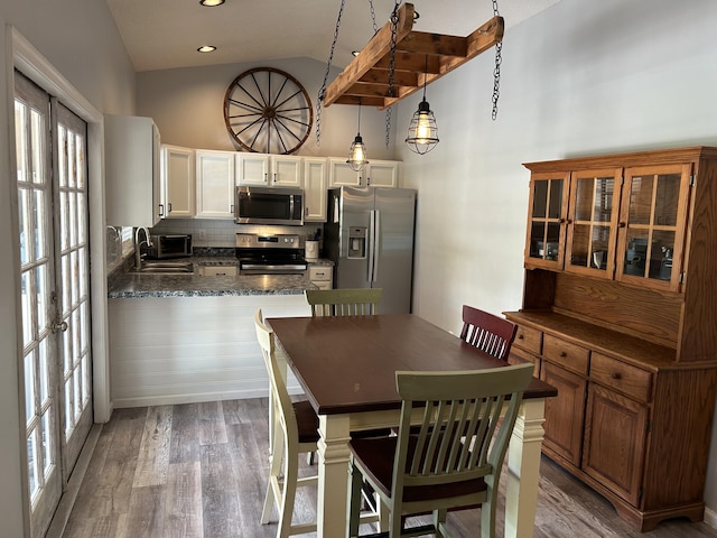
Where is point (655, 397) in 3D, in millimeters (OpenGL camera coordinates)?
(1380, -595, -2527)

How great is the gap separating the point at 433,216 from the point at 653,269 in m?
3.15

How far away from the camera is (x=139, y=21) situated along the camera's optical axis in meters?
3.97

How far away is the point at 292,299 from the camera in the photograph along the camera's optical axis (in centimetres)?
415

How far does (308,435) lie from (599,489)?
163cm

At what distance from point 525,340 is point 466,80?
272 centimetres

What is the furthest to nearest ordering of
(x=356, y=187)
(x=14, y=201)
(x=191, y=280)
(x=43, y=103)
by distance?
(x=356, y=187) > (x=191, y=280) > (x=43, y=103) > (x=14, y=201)

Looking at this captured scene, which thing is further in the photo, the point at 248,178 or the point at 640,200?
the point at 248,178

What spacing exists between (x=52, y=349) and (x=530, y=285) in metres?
2.79

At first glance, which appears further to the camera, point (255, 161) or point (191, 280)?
point (255, 161)

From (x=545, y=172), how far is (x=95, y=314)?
2960 mm

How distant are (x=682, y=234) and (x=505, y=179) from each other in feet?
6.40

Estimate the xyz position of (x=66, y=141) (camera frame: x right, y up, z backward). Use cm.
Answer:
(-151, 66, -282)

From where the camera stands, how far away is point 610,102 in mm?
3268

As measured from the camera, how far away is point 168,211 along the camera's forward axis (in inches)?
222

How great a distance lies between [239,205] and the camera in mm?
5898

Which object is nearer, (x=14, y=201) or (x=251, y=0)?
(x=14, y=201)

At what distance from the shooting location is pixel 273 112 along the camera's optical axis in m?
6.27

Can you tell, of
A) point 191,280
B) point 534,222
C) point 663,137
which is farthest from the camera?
point 191,280

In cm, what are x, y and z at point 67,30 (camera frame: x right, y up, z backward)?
(-133, 109, -250)

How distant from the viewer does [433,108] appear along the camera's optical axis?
5.72m

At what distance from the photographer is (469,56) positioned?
246 cm

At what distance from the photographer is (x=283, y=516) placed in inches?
84.5
